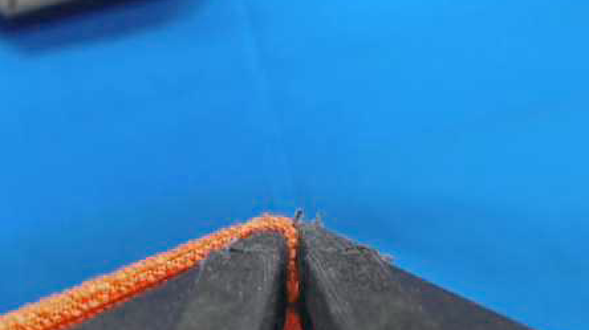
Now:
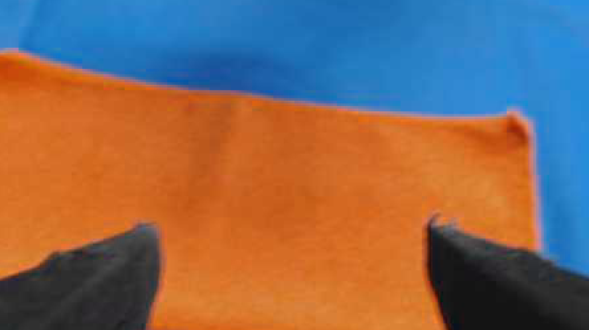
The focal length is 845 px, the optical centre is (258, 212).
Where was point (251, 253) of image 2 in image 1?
out of view
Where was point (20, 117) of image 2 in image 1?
out of view
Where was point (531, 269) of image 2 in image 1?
on the gripper
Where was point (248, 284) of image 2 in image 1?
out of view
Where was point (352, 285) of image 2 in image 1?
out of view
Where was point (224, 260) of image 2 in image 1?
out of view
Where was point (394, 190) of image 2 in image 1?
out of view
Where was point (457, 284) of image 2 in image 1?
on the gripper
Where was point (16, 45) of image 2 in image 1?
out of view
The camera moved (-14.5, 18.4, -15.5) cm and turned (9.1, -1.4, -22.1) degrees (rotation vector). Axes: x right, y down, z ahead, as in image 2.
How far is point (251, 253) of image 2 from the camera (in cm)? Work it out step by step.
Match in image 1: out of view, so can't triangulate
Depth: about 37.8 cm
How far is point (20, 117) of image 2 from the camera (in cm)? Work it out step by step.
Match in image 1: out of view, so can't triangulate
Depth: about 42.8 cm
